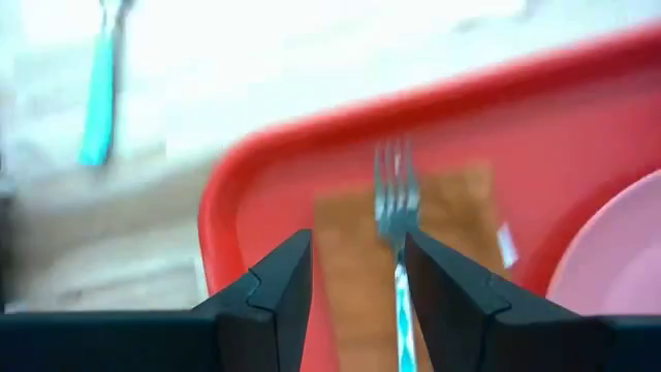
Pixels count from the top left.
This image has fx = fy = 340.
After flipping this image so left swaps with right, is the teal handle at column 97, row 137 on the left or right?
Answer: right
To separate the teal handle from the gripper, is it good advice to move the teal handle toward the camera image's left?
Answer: yes
